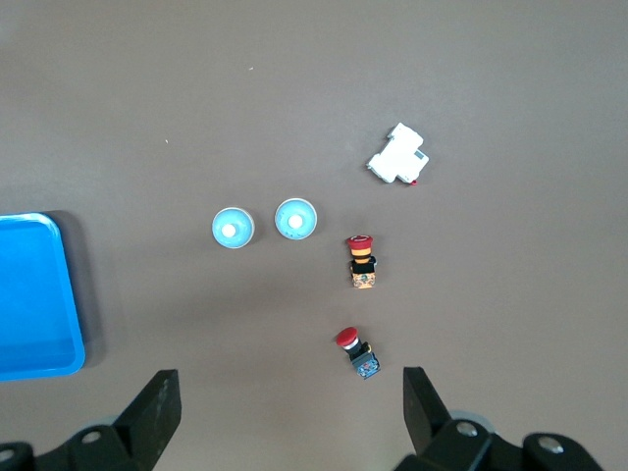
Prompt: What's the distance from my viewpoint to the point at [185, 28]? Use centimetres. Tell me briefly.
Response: I'd say 55.0 cm.

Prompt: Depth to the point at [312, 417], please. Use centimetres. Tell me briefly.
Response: It's 64.5 cm away.

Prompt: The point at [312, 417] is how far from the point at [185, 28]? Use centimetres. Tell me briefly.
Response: About 64.6 cm.

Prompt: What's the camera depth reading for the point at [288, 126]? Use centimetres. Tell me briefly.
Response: 57.0 cm, roughly.

